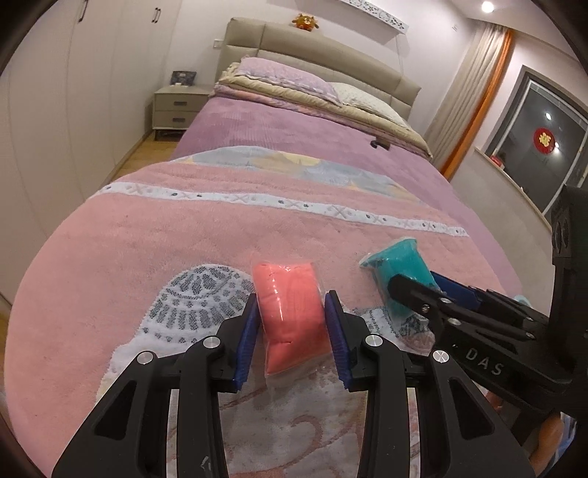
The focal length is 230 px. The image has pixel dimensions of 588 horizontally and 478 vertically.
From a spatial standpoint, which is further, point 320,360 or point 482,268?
point 482,268

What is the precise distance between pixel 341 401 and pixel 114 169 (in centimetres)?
163.7

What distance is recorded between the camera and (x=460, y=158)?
5.649ft

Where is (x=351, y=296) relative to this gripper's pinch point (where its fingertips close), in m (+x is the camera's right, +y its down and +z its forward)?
(0.041, 0.003, 0.026)

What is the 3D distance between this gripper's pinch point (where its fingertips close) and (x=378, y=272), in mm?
75

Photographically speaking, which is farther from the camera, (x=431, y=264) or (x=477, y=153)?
(x=477, y=153)

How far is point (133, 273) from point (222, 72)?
1854 mm

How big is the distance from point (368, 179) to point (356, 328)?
251 millimetres

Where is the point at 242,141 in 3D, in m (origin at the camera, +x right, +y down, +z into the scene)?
(-0.177, -0.346, 0.697)

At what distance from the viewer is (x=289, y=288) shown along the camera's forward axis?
0.116m

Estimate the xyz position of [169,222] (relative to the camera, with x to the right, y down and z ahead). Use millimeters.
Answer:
(-89, -15, 143)

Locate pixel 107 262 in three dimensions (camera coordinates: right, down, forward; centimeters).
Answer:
(-12.0, 1.2, 10.8)

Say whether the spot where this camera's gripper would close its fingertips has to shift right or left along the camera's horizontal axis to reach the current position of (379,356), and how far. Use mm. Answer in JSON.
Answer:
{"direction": "right", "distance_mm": 30}

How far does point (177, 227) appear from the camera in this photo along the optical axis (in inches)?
5.63

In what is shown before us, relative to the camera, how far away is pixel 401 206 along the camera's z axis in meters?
0.269

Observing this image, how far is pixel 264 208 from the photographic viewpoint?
0.180m

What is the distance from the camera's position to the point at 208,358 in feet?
0.223

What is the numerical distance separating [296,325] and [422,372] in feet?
0.211

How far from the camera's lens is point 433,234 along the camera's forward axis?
0.814 feet

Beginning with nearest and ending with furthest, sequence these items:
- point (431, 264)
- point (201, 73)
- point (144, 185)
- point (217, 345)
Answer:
1. point (217, 345)
2. point (144, 185)
3. point (431, 264)
4. point (201, 73)

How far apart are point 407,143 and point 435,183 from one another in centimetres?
52.3

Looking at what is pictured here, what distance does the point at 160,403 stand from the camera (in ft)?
0.166

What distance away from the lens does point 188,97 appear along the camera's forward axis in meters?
1.326

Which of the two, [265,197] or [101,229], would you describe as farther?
[265,197]

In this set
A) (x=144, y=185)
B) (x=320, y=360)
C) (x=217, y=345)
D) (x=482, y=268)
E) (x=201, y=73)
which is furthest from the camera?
(x=201, y=73)

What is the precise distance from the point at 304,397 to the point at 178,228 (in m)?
0.133

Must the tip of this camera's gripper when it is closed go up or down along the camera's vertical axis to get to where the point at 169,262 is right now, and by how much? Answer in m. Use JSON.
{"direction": "up", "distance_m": 0.023}
